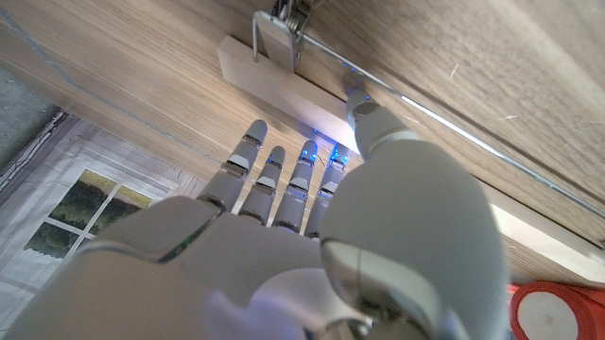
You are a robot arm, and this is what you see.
Give me the depth of point 530,159. [centimeters] 13.3
Of the two, the slat seen at 274,80 and the metal clip seen at 279,34, which one is farther back? slat
What distance is there between the slat seen at 274,80 and the metal clip seen at 279,34 (centimeters)? 3.3
For this image, determine the depth of point 555,231. [centimeters] 17.2
How distant is point 191,67 from point 216,92 (centimeters)? 2.6
Distance of point 216,92 from the lens (centimeters)? 20.1
Checking: how far is point 191,67 from my camera right now (centimeters)? 18.5
Is point 435,58 further back in the scene than point 551,169? Return a boolean. False
